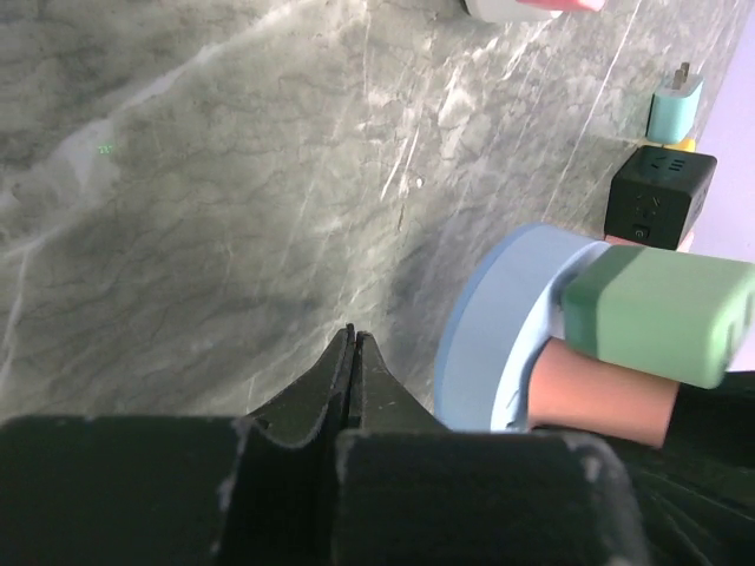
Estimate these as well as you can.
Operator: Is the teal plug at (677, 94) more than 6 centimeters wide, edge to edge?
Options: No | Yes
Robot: No
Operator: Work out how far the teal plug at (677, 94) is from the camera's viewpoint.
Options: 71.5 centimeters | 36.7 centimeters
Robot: 36.7 centimeters
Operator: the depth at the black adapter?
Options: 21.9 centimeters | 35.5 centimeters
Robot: 35.5 centimeters
